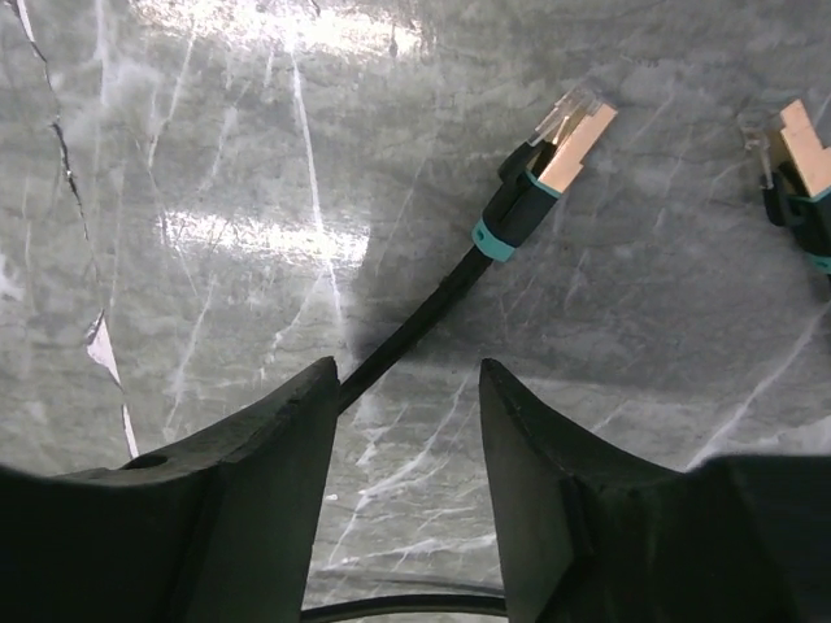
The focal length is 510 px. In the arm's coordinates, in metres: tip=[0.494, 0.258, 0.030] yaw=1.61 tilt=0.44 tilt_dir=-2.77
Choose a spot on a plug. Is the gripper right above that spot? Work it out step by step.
Plug: at (558, 142)
Going straight down, the gripper lands at: (412, 356)
Offset right in the picture ≈ 0.037 m
Offset up in the picture ≈ 0.066 m
Picture right, in the arm's axes = (cos(yaw), sin(yaw)) = (cos(1.61), sin(1.61)) = (-0.039, 0.999)
Picture up, in the arm's axes = (-sin(yaw), cos(yaw)) = (-0.999, -0.039)
Move = offset right * picture right + offset up * picture up = 0.037 * (-0.039, 0.999) + 0.066 * (-0.999, -0.039) = (-0.067, 0.034) m
Goal = tip + move = (0.494, 0.258) + (-0.067, 0.034) = (0.427, 0.292) m
Length of the move = sqrt((-0.067)^2 + 0.034^2) = 0.075 m
Lined up (within 0.02 m)? 0.075 >= 0.02, so no
